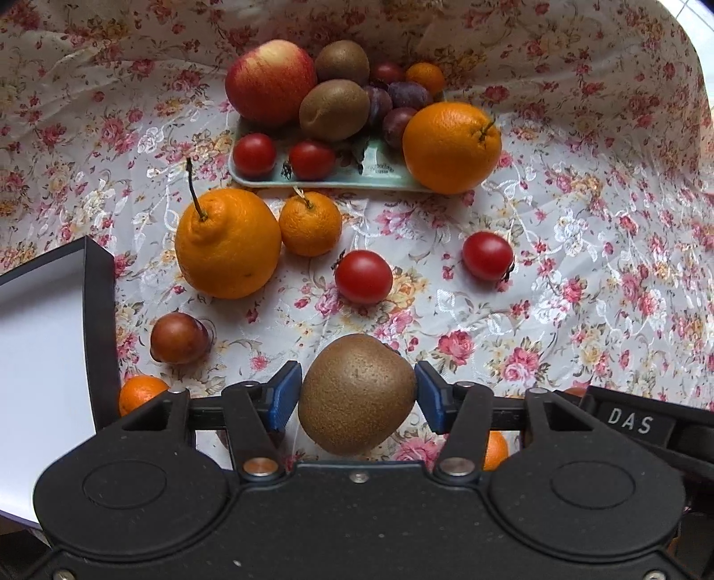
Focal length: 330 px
[INFO] the kiwi at (357, 395) distance to camera: 123 mm.
[INFO] the point at (93, 225) distance to camera: 223 mm.
[INFO] the point at (514, 501) distance to camera: 47 mm.
